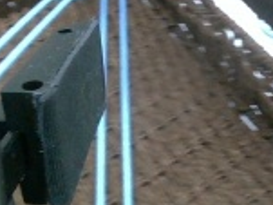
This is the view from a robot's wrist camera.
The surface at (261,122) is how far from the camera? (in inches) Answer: About 11.0 inches.
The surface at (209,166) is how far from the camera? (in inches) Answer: About 10.5 inches.
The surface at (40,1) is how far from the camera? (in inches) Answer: About 14.3 inches.
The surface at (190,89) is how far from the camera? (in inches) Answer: About 11.9 inches.
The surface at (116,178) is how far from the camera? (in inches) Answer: About 10.6 inches.
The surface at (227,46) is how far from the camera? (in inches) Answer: About 10.6 inches.
